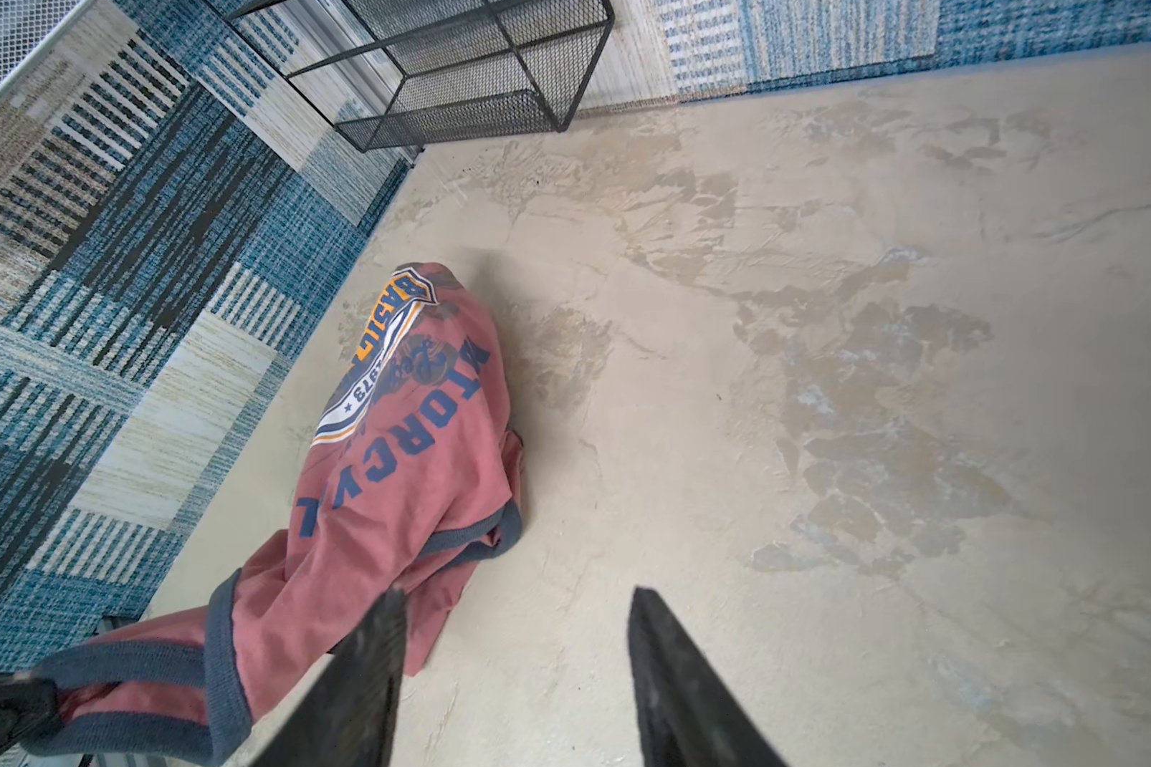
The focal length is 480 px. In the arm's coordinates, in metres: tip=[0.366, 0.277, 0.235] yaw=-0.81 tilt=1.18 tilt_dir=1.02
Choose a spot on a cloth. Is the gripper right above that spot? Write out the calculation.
Cloth: pixel (406, 490)
Where the gripper would land: (735, 685)
Gap right in the picture ≈ -0.137 m
Gap up in the picture ≈ 0.088 m
Picture right, in the arm's axes = (cos(yaw), sin(yaw)) = (cos(-0.81), sin(-0.81)) = (0.689, -0.724)
Picture up, in the arm's axes = (-sin(yaw), cos(yaw)) = (0.724, 0.689)
Move = gap right × picture right + gap up × picture up = -0.137 × (0.689, -0.724) + 0.088 × (0.724, 0.689) = (-0.031, 0.160) m
New position = tip + move = (0.366, 0.277) + (-0.031, 0.160) = (0.335, 0.437) m
Distance to move = √((-0.031)² + 0.160²) = 0.163 m
Lined up (within 0.02 m)? 0.163 ≥ 0.02, so no
